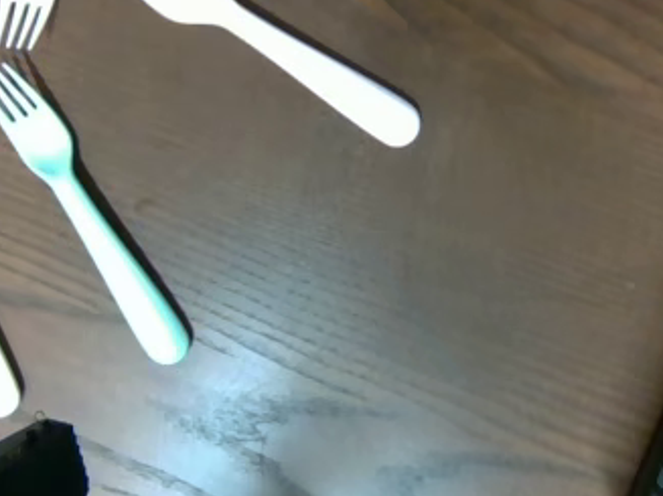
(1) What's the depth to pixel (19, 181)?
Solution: 13.0 inches
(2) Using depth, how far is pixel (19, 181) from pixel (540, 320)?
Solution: 10.4 inches
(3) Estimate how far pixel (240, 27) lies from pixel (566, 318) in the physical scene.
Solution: 8.4 inches
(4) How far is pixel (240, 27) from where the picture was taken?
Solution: 12.3 inches
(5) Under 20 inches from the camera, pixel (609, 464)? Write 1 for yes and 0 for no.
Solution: 1
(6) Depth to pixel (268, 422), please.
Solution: 13.4 inches
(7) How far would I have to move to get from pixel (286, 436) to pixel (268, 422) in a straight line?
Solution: 0.5 inches
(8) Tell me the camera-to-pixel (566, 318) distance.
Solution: 12.8 inches
